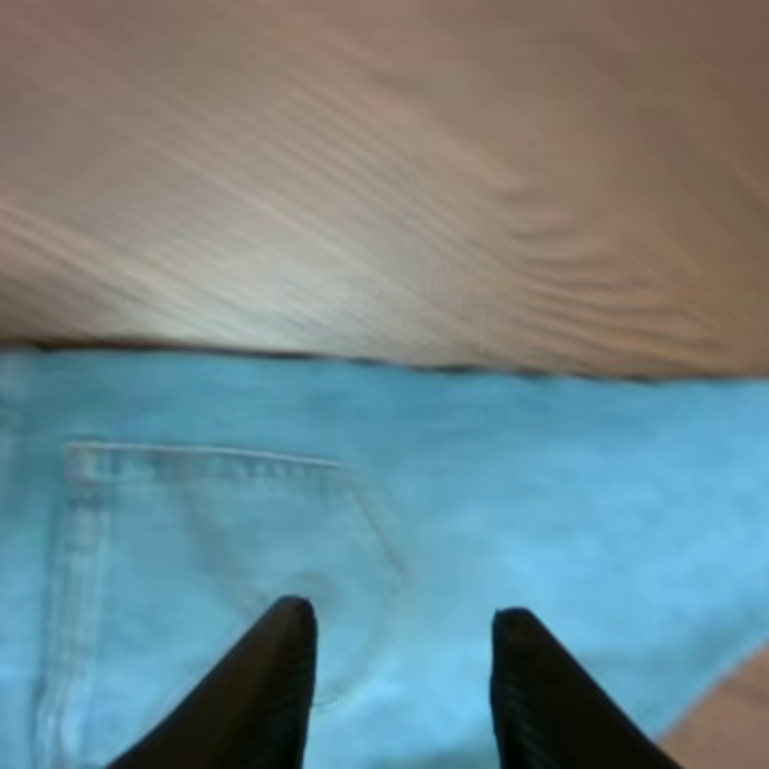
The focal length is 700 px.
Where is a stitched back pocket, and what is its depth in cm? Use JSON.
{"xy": [208, 530], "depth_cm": 28.9}
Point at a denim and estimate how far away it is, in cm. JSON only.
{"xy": [24, 520], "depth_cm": 25.7}
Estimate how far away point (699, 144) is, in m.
0.399
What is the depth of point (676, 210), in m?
0.396
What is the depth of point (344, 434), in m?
0.315
